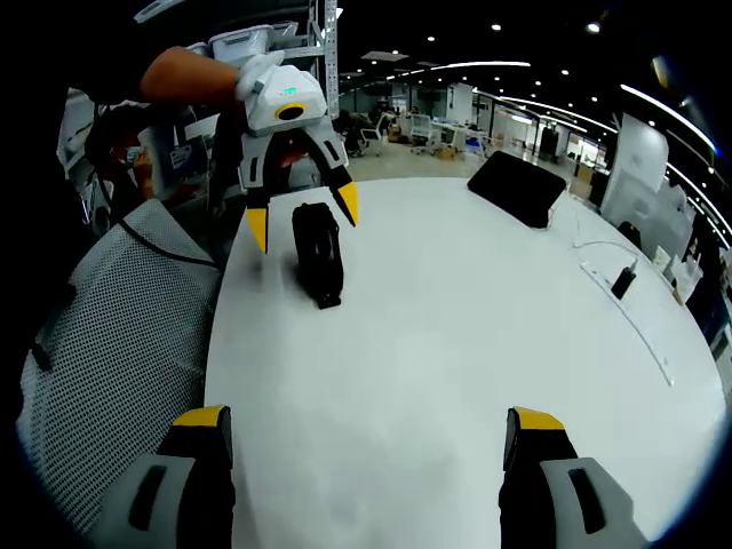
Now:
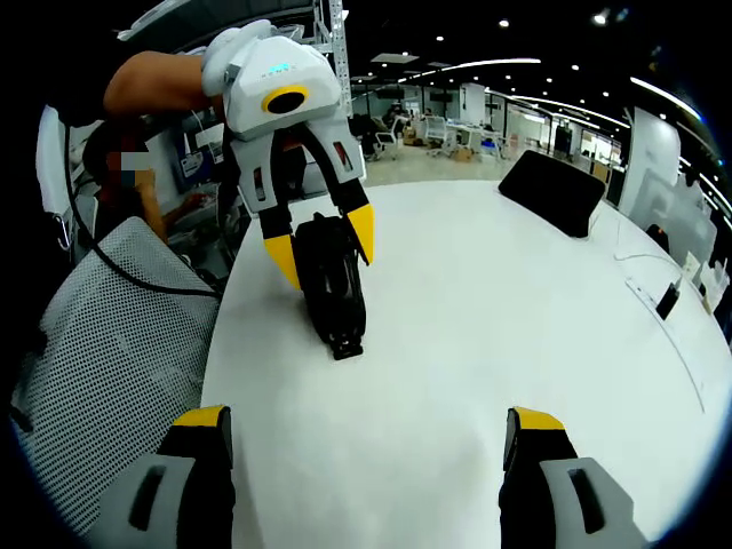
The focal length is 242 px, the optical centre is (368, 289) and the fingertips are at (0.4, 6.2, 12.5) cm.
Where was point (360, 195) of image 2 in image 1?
[346, 175]
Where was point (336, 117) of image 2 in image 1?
[325, 123]
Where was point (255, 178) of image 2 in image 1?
[252, 164]
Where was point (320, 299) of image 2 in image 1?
[311, 260]
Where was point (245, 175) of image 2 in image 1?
[245, 160]
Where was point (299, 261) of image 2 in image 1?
[296, 234]
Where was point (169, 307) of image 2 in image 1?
[180, 274]
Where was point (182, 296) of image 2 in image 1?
[191, 265]
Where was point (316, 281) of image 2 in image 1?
[309, 249]
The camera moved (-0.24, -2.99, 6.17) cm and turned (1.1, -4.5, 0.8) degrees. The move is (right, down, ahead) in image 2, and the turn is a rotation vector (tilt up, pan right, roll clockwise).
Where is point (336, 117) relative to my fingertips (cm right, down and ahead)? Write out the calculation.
In image 1: (325, 123)
Lens distortion: too large to triangulate
Depth by eye: about 14.9 cm
Right of the camera: about -2.4 cm
Down from the camera: about -13.1 cm
From the fingertips = (right, down, depth) - fingertips = (-2.4, -13.1, 14.9) - (0.4, 6.2, 12.5) = (-2.8, -19.3, 2.4) cm
Between the fingers? no
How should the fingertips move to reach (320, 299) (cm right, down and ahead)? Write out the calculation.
In image 1: (311, 260)
Lens distortion: small
Corrected for the turn = (311, 260) rotated by (-1.1, 4.5, -0.8) degrees = (330, 266)
Parallax in y = 266 - 299 = -33 px
Pixels from centre = 266 - 289 = -23 px
Depth = (focal length * move down - pixels from centre * move ahead) / parallax = (242 * (-2.99) - (-23) * 6.17) / (-33) = (-723.58 - (-141.91)) / (-33) = -581.67 / (-33) = 17.6 cm
Right of the camera = (x - centre x) * depth / focal length = (320 - 368) * 17.6 / 242 = -3.5 cm
Down from the camera = (y - centre y) * depth / focal length = (299 - 289) * 17.6 / 242 = 0.7 cm
From the fingertips = (right, down, depth) - fingertips = (-3.5, 0.7, 17.6) - (0.4, 6.2, 12.5) = (-3.9, -5.5, 5.1) cm
Between the fingers? no
